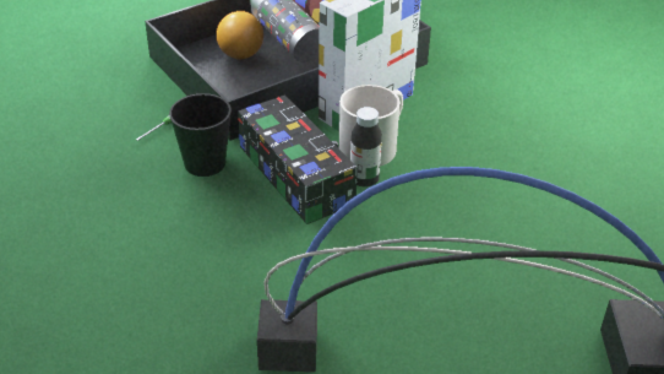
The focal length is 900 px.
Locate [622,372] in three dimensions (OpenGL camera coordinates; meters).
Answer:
(0.328, -0.209, -1.059)

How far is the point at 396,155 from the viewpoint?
140.8 cm

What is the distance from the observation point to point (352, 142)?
1.314m

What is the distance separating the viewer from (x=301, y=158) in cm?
128.3

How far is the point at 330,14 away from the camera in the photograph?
133.2 cm

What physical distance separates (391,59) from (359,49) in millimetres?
88

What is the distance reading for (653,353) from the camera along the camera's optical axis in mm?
1049

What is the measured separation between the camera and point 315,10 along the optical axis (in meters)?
1.575

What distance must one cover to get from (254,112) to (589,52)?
2.124ft

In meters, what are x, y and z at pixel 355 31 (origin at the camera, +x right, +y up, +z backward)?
(0.035, 0.231, -1.339)

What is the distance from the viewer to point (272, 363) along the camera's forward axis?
107.8 centimetres

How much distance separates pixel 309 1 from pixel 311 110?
0.673 ft

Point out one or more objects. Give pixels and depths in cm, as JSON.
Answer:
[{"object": "bottle", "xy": [284, 20], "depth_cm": 151.0}, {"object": "box", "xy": [369, 39], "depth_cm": 137.2}, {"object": "cup", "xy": [205, 142], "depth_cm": 130.8}]

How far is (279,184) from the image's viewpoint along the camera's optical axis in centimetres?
132.2
